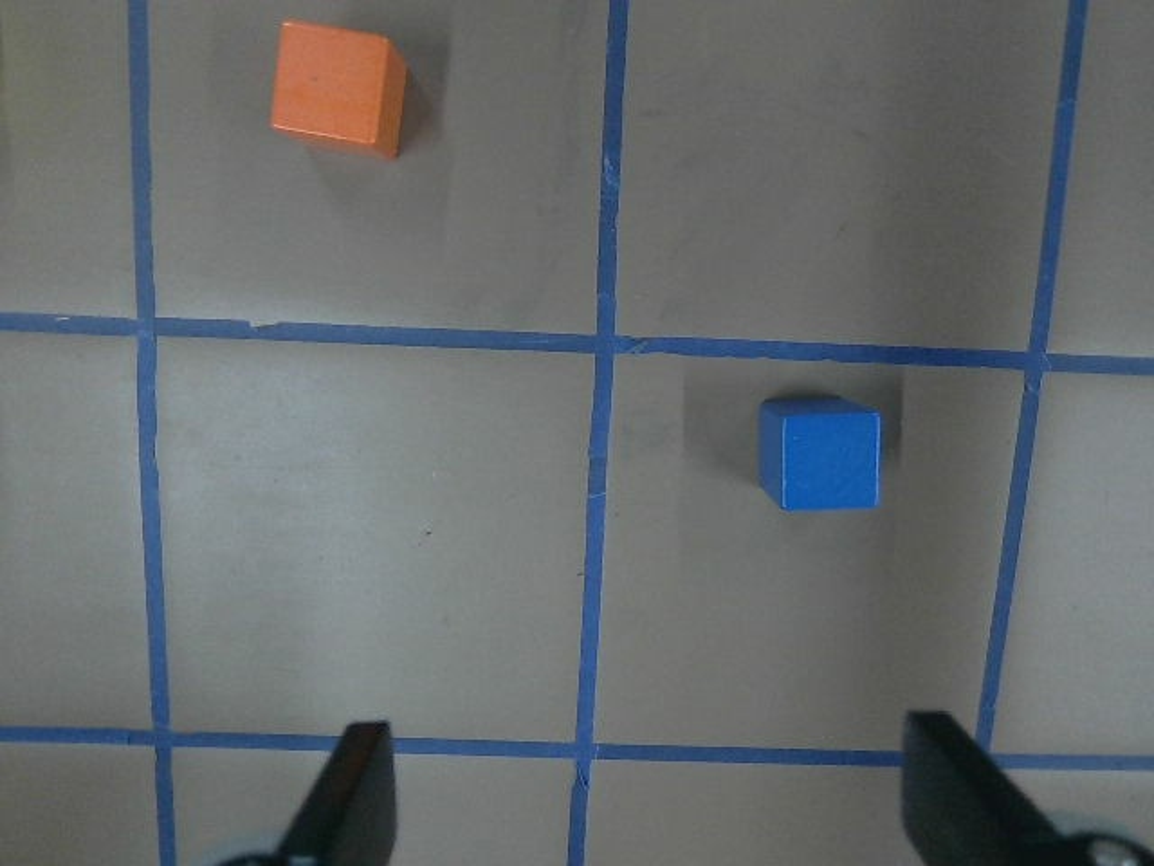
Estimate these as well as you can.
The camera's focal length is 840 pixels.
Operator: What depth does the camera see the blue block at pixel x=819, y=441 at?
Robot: That's 16.2 inches.
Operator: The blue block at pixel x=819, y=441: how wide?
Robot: I'd say 2.4 inches.
